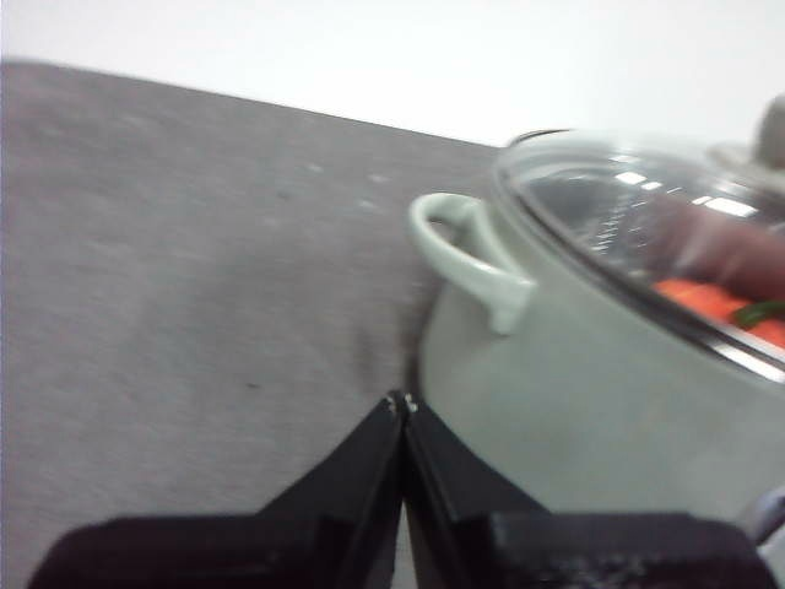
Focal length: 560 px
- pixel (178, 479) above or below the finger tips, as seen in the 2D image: below
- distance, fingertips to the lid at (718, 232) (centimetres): 26
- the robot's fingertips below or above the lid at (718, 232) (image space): below
